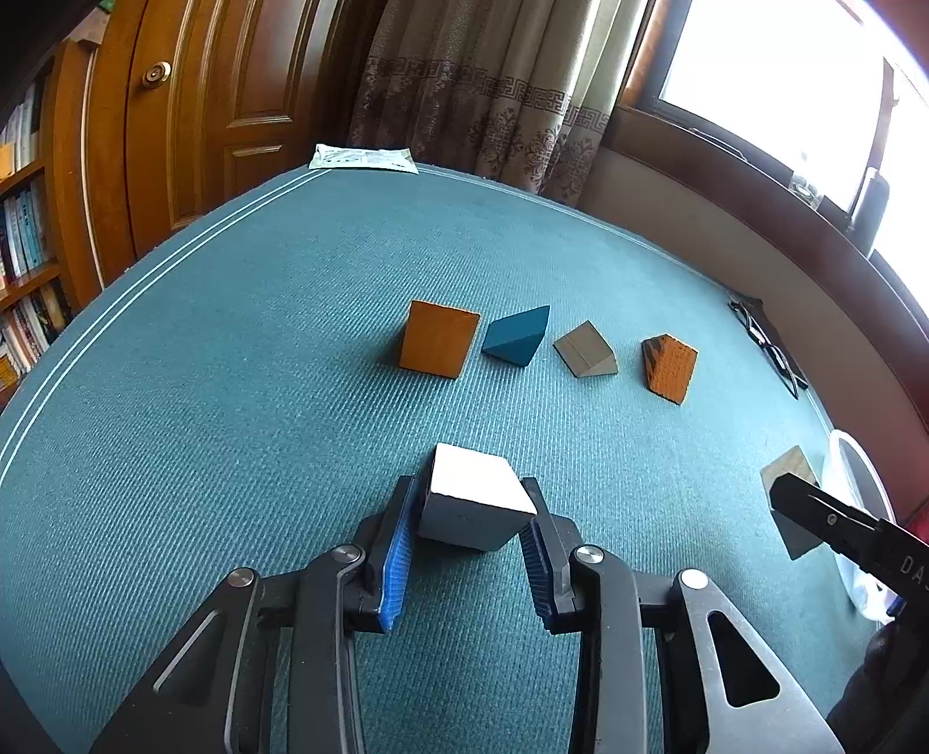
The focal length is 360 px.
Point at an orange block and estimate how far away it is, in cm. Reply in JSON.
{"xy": [440, 333], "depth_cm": 15.3}
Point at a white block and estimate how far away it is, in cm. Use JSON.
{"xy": [475, 506], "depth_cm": 9.2}
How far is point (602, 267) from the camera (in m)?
0.331
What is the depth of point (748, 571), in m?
0.133
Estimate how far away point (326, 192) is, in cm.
30.5
